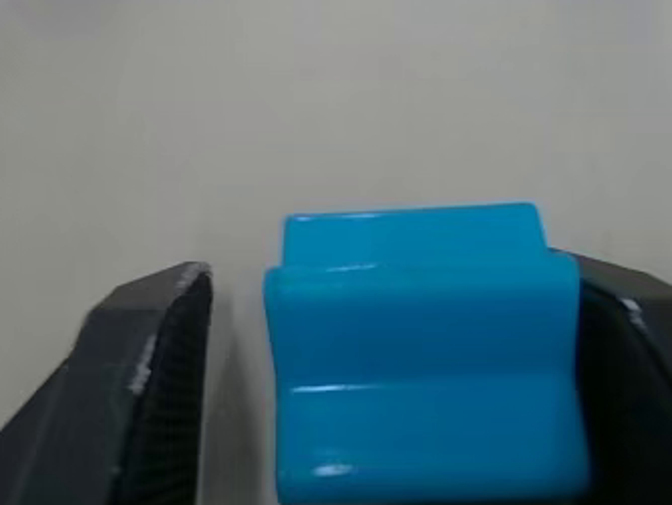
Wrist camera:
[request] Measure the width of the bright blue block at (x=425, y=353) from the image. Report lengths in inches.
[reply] Somewhere near 1.2 in.
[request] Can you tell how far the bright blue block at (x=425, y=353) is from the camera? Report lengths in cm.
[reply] Roughly 8.2 cm from the viewpoint.
